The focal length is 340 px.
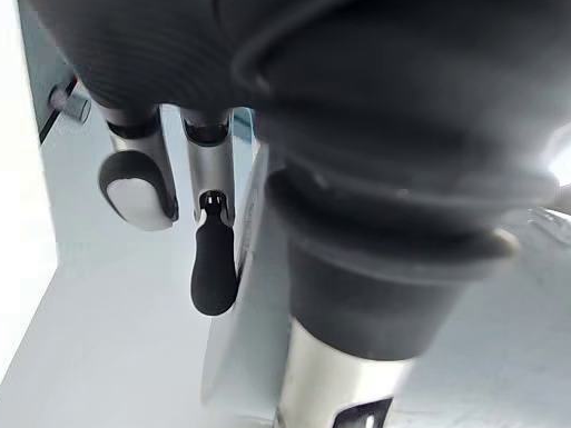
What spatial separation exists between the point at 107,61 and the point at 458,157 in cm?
6.8

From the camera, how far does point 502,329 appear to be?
0.090 m

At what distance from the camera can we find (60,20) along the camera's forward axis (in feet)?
0.200

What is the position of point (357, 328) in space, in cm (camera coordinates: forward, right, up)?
(6.9, 1.5, -2.3)

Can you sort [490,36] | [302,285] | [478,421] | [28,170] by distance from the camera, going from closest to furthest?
[490,36], [302,285], [478,421], [28,170]

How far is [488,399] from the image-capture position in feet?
0.314

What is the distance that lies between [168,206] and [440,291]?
0.095 metres

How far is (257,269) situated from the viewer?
93mm

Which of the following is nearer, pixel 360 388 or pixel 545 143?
pixel 545 143

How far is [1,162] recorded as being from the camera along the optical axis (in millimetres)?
469

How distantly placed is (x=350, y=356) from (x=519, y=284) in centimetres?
5.3

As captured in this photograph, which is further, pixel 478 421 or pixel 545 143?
pixel 478 421

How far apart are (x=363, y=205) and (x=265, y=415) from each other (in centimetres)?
8.9

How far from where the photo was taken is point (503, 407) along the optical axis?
96mm

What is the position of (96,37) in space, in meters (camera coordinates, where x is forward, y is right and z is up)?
(0.064, -0.035, 0.033)

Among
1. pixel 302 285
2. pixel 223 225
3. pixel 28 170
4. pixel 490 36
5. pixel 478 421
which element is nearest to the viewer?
pixel 490 36

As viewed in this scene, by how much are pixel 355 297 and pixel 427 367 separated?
0.155 feet

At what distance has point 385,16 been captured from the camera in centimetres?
5.0

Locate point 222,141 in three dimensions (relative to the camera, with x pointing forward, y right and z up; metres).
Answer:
(0.145, -0.027, 0.031)

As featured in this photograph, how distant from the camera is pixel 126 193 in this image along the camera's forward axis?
0.110 metres

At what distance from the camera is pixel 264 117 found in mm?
64

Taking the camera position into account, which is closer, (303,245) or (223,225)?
(303,245)
